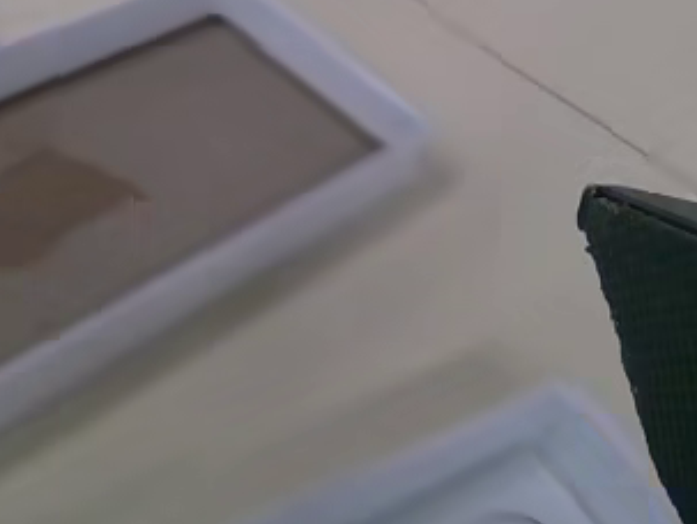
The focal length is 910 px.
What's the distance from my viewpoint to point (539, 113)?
about 10.5 inches
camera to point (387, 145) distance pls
about 9.7 inches
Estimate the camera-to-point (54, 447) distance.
about 6.9 inches
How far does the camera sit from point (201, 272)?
about 8.0 inches
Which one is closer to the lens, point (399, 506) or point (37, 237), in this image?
point (399, 506)
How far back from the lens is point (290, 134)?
about 9.5 inches
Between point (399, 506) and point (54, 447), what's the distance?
about 2.6 inches
